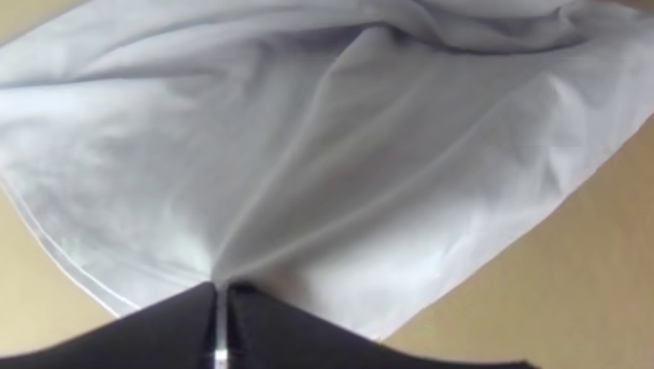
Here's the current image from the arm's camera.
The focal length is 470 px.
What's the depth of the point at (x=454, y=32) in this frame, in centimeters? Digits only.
41.7
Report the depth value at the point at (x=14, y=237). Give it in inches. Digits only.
10.9
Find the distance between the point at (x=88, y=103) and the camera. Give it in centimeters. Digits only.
32.4
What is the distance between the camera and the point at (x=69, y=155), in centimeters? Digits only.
30.9
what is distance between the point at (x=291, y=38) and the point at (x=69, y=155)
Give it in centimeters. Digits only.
20.6
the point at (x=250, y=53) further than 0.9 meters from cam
no
